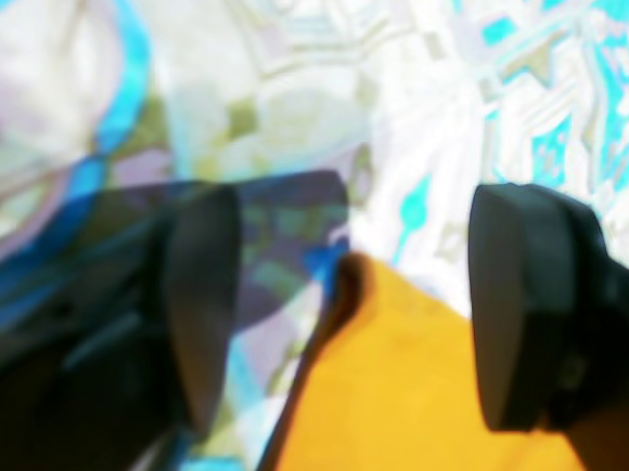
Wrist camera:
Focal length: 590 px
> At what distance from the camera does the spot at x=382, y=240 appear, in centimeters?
16.8
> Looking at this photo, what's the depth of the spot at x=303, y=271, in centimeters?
15.2
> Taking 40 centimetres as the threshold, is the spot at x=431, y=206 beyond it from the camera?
no
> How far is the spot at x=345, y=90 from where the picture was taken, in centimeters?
15.2
